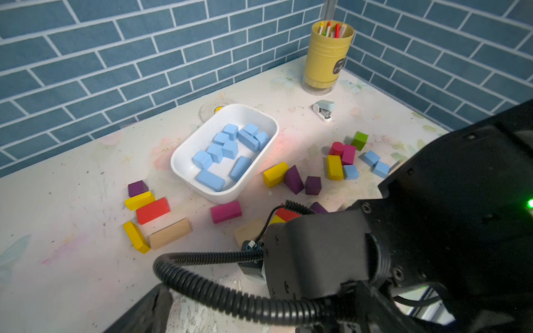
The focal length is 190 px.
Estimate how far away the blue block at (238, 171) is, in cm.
45.7
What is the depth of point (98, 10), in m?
0.375
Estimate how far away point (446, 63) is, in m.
0.543
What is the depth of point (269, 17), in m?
0.612
